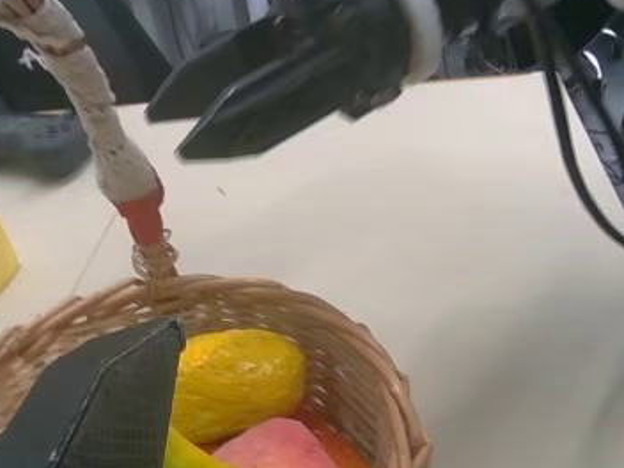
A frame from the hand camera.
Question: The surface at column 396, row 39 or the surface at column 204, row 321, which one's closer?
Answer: the surface at column 396, row 39

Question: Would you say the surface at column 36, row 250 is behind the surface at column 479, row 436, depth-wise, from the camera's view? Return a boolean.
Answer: true

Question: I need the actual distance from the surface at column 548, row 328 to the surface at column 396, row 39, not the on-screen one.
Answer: approx. 20.2 cm

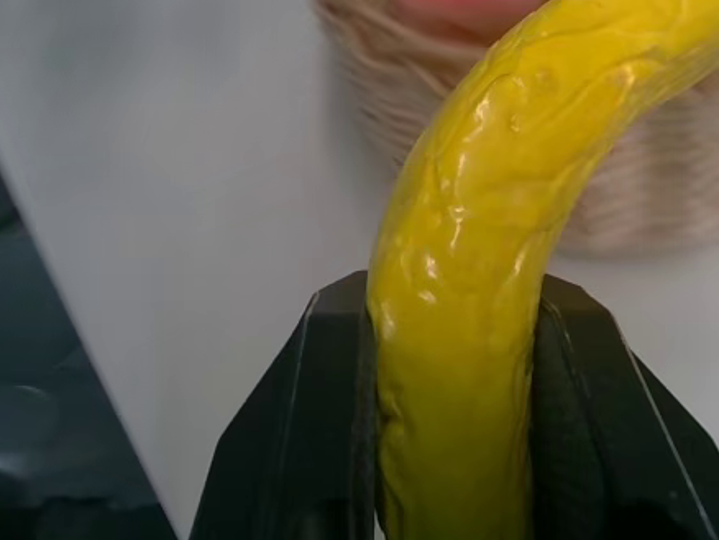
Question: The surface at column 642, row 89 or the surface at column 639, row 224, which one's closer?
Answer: the surface at column 642, row 89

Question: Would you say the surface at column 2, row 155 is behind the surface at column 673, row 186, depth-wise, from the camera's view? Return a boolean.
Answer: true

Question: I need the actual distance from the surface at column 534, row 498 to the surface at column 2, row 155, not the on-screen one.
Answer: approx. 40.4 cm

